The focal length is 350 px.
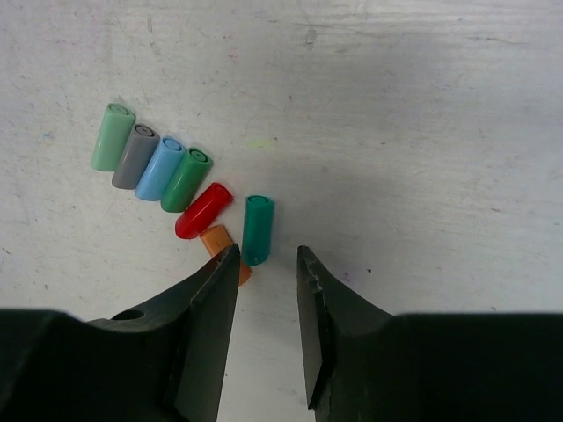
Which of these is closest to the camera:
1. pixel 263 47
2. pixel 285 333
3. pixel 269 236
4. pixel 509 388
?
pixel 509 388

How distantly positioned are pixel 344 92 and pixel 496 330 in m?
0.112

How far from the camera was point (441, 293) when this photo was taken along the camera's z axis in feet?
0.491

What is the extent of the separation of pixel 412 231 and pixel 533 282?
5.2 cm

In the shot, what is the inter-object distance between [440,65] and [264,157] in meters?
0.074

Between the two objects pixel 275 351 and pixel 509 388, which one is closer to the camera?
pixel 509 388

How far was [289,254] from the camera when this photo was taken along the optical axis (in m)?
0.163

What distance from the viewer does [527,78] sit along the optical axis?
0.369ft

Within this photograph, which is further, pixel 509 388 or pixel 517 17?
pixel 517 17

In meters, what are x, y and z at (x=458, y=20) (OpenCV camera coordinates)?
(0.058, -0.064, 0.112)

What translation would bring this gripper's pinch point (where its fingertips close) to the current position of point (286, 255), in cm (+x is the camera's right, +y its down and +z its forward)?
(0.8, 0.2, 1.4)

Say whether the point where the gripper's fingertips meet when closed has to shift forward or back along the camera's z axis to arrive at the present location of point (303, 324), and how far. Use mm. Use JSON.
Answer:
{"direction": "back", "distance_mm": 30}

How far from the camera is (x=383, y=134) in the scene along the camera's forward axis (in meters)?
0.131

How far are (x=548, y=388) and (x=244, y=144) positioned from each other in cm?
13.2

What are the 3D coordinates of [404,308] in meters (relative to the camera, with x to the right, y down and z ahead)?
(0.056, 0.042, 0.157)

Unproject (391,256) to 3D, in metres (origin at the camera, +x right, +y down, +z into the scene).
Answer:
(0.048, 0.017, 0.149)

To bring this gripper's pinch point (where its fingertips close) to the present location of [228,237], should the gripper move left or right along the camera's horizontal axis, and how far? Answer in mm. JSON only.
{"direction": "left", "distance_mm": 19}

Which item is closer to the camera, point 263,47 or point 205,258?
point 263,47

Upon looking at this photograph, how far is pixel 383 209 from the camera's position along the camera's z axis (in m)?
0.142

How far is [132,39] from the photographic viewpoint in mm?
143

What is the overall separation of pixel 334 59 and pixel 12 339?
12.5 cm

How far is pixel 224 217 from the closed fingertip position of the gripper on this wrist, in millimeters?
29

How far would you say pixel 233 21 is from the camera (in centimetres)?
13.0

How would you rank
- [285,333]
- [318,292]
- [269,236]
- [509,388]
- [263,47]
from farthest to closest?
[285,333], [269,236], [263,47], [318,292], [509,388]

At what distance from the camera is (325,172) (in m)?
0.143

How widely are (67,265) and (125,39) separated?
0.456 feet

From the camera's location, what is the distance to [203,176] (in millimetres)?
154
